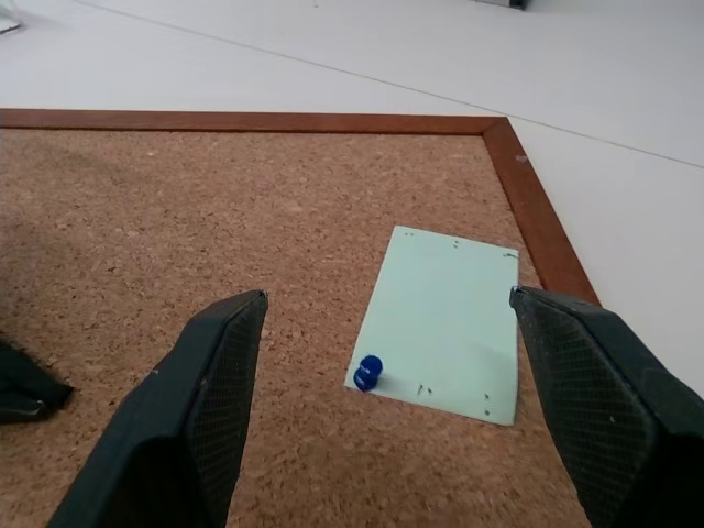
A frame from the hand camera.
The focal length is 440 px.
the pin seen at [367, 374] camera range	12.6 centimetres
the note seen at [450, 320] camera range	15.0 centimetres
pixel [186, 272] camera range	16.2 centimetres
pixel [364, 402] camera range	12.9 centimetres
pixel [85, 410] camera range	12.4 centimetres
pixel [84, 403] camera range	12.6 centimetres
